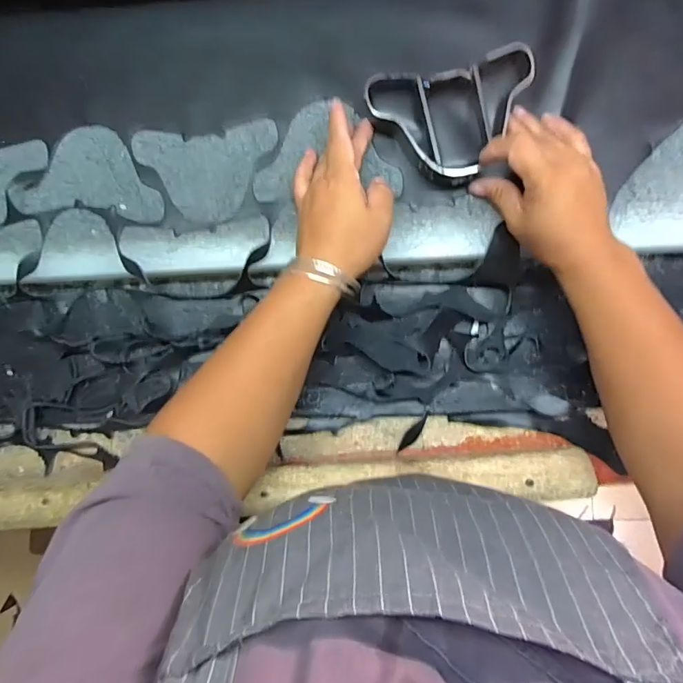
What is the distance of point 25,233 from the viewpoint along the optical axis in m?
0.43

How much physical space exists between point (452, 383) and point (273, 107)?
1.013 feet

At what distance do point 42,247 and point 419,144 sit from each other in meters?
0.36

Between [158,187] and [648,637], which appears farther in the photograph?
[158,187]

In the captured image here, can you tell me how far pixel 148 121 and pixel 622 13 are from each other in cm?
43.7

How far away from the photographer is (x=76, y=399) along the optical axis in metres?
0.45

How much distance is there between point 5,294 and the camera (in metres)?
0.47

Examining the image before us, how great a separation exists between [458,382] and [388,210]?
175mm

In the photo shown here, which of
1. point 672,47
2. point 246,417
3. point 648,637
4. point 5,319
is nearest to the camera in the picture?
point 648,637

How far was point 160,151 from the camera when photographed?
1.426ft

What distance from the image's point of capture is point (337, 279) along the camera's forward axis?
1.211 feet

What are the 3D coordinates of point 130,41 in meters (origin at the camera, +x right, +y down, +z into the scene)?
(-0.190, -0.271, 0.412)

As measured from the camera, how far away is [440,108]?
0.41 metres

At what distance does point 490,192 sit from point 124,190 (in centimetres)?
33.9

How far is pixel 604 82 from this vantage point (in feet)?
1.33

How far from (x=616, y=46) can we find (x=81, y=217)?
511mm

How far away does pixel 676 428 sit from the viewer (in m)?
0.34

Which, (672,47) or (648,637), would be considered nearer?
(648,637)

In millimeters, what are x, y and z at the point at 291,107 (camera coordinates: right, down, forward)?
(-47, -218, 426)

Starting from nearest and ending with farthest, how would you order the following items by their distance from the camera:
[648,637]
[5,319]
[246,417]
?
[648,637] < [246,417] < [5,319]

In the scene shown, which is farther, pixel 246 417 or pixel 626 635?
pixel 246 417

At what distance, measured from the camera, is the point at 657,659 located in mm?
185

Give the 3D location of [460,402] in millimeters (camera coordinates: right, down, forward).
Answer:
(112, 57, 429)
